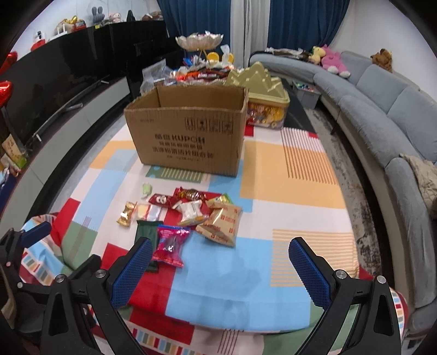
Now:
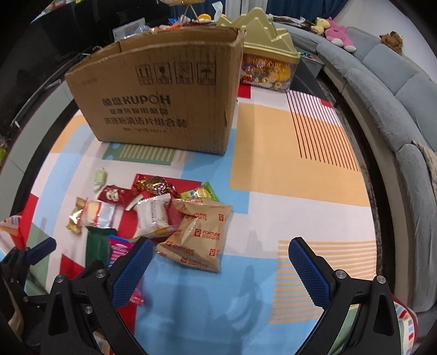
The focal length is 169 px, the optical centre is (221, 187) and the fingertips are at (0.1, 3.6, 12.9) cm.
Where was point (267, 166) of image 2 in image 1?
[265, 184]
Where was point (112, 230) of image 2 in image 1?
[159, 222]
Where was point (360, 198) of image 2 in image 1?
[336, 203]
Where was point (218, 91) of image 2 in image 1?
[233, 138]
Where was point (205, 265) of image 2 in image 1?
[226, 239]
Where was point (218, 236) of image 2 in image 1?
[234, 221]
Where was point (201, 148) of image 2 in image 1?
[221, 172]
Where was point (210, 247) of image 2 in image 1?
[229, 227]
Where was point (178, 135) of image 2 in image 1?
[207, 163]
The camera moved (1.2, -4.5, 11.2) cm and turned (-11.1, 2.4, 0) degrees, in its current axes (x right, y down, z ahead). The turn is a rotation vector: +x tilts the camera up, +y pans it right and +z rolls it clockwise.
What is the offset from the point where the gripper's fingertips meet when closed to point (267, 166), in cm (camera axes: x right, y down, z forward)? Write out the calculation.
Same point in image 1: (265, 184)
Lens distortion: small
Corrected for the turn = (265, 184) rotated by (11.1, -2.4, 0) degrees = (258, 151)
Parallax in y = 151 − 166 = -15 px
Pixels from centre = 151 − 187 = -36 px
Depth = (focal length × move down − pixels from centre × move ahead) ÷ parallax = (169 × (-4.5) − (-36) × 11.2) ÷ (-15) = (-760.5 − (-403.2)) ÷ (-15) = -357.3 ÷ (-15) = 23.8 cm
Right of the camera ≈ 6.8 cm
Down from the camera ≈ -3.1 cm
Offset = (right, down, depth) − fingertips = (6.8, -3.1, 23.8) − (0.1, 3.6, 12.9) = (6.7, -6.7, 10.9) cm
Is that point where the fingertips would close? no
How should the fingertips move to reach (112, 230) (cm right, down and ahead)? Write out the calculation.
Same point in image 1: (159, 222)
Lens distortion: too large to triangulate
Estimated depth ≈ 16.9 cm
Right of the camera ≈ -13.1 cm
Down from the camera ≈ 5.1 cm
Offset = (right, down, depth) − fingertips = (-13.1, 5.1, 16.9) − (0.1, 3.6, 12.9) = (-13.2, 1.5, 4.0) cm
Is that point where the fingertips would close? no
